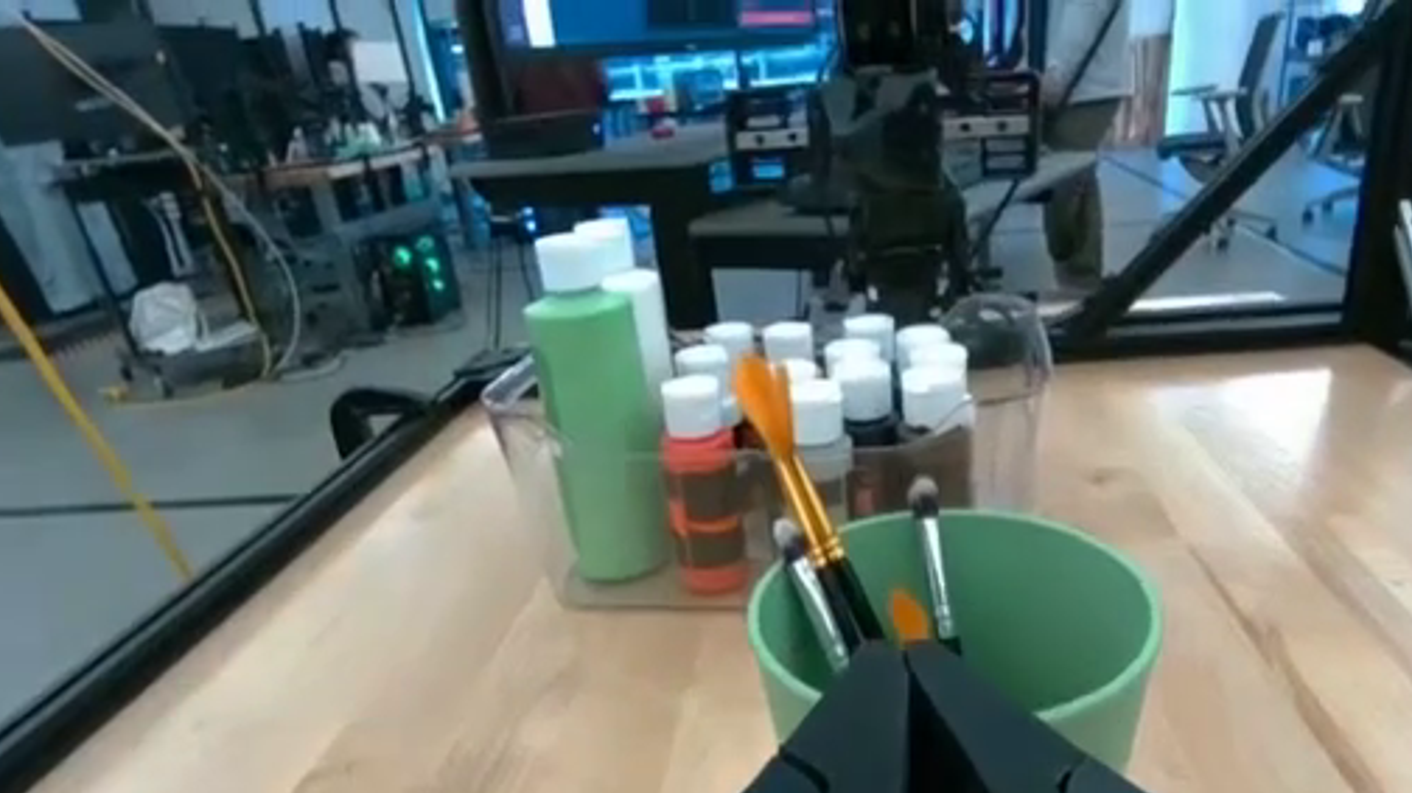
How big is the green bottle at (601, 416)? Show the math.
Actual size ~ 16.2 cm
Edge pixels: (566, 236), (634, 579)
Size in pixels = sqrt((634 - 566)**2 + (579 - 236)**2) = 350 px
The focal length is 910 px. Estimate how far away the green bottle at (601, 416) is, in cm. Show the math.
Distance = focal length * actual size / size in pixels = 910 * 16.2 / 350 = 42.1 cm
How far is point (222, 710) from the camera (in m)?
0.398
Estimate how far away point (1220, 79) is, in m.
4.175
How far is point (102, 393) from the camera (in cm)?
393.1
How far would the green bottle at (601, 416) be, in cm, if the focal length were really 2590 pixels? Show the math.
Distance = focal length * actual size / size in pixels = 2590 * 16.2 / 350 = 119.9 cm
